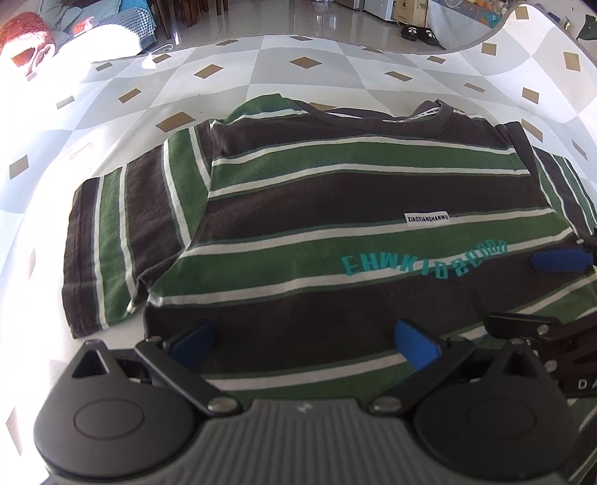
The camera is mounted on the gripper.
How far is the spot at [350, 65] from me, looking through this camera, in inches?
16.2
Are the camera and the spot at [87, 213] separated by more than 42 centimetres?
No
